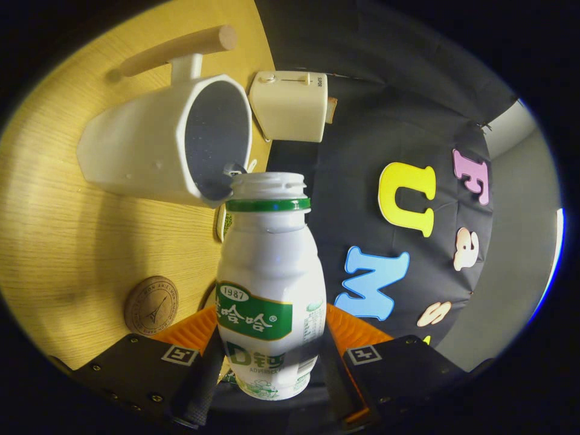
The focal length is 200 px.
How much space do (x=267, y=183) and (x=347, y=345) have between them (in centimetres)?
10.1

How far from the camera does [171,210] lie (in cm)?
22.8

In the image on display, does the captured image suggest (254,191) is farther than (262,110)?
No

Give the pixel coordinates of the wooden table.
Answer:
(64, 242)

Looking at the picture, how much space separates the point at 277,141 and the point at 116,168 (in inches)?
29.86

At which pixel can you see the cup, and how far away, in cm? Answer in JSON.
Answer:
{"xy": [168, 144], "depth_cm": 6.0}

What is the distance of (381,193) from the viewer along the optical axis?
74.2 cm

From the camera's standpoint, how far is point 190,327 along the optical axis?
0.09m

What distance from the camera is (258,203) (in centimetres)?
8.1

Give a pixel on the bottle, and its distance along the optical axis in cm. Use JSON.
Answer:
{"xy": [270, 284], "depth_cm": 7.6}

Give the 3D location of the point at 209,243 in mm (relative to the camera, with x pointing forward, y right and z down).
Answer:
(361, -155, 57)

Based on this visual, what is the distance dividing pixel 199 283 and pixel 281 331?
1.032ft

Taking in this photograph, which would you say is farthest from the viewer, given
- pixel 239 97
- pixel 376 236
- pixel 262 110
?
pixel 376 236

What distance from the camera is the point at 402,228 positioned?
73.2 cm

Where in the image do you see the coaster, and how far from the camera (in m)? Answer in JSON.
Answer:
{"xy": [152, 306], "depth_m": 0.181}

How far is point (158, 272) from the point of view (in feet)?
0.68

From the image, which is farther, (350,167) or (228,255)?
(350,167)

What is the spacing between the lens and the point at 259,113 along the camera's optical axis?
1.311ft

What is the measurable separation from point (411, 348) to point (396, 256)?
30.54 inches

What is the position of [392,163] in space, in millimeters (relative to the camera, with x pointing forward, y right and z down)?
(751, 447, -271)

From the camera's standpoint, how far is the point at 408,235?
2.393 feet
